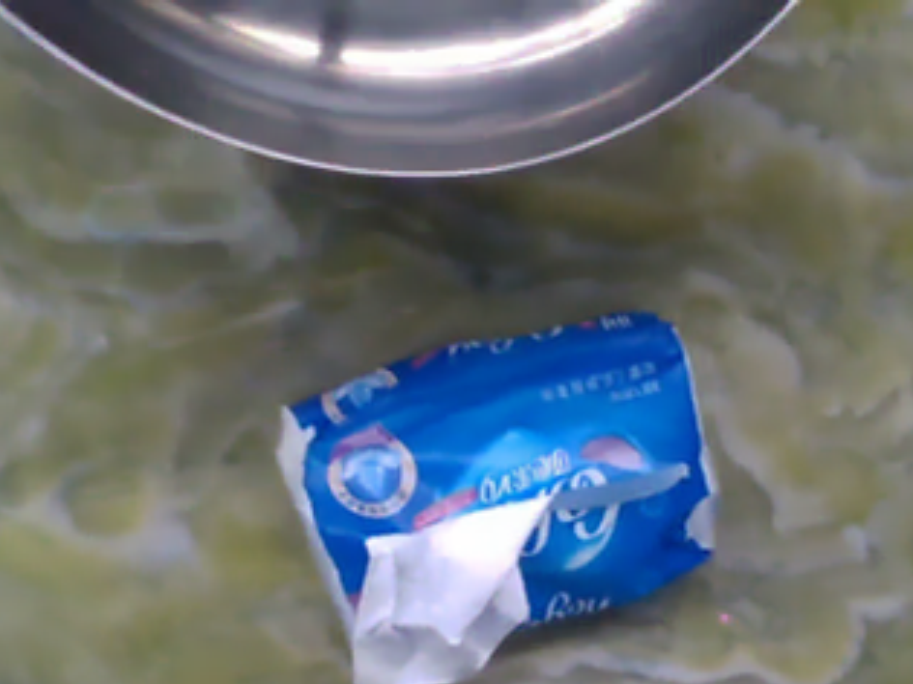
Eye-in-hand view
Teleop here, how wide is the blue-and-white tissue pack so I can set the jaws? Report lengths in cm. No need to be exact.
roughly 14 centimeters
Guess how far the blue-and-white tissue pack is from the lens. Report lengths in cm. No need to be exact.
roughly 46 centimeters
